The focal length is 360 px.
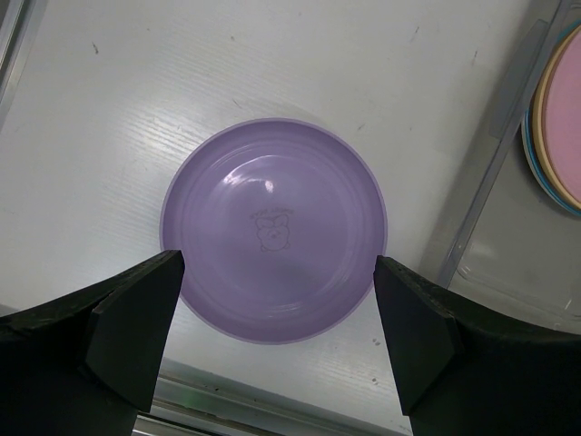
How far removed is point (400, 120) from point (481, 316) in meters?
0.288

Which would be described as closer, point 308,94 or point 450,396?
point 450,396

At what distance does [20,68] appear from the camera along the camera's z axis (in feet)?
0.971

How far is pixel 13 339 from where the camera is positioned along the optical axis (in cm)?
6.0

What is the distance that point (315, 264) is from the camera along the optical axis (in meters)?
0.338

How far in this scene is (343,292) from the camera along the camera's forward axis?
34.1 centimetres

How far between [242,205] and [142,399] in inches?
8.79

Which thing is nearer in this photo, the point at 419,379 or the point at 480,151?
the point at 419,379

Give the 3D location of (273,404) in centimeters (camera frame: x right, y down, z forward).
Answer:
(-1.7, 18.3, 35.5)

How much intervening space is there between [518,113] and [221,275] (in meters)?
0.273

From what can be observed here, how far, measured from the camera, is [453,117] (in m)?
0.343

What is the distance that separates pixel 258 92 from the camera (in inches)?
12.59

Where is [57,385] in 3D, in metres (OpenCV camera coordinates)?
(-0.047, 0.033, 0.072)

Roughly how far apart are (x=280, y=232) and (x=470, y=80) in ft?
0.771

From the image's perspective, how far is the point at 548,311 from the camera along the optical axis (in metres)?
0.377

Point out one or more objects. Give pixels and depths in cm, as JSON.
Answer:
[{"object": "lavender round plastic plate", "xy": [274, 232], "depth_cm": 33.1}, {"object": "white flat countertop", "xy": [100, 100], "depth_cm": 30.5}]

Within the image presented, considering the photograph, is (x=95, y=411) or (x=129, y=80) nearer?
(x=95, y=411)

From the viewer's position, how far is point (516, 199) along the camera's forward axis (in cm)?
35.9
